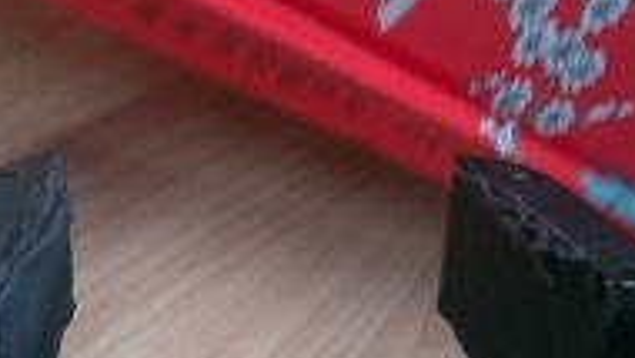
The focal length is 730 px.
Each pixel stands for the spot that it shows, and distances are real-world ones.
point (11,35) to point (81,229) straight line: 5 centimetres.
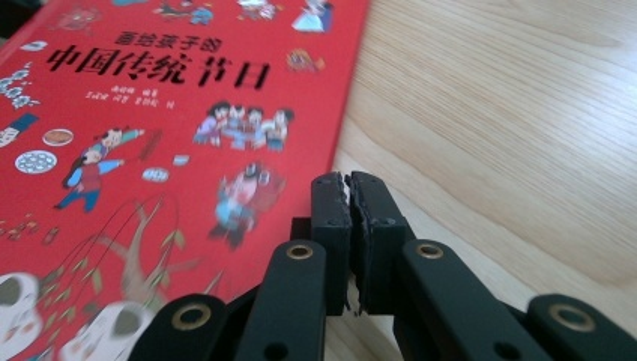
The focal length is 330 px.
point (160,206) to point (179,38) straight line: 9 centimetres.
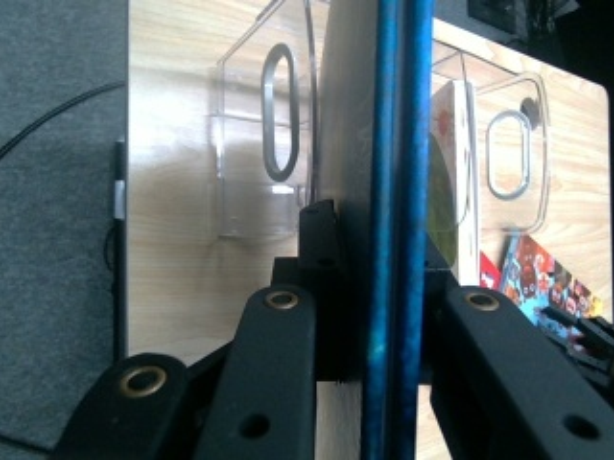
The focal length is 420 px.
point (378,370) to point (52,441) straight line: 100 centimetres.
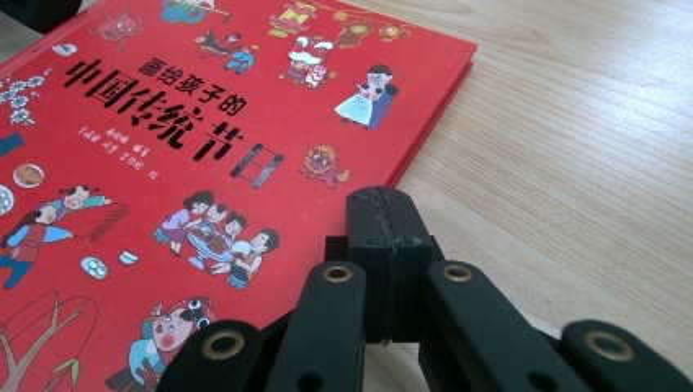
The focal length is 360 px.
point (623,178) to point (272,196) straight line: 11 centimetres.
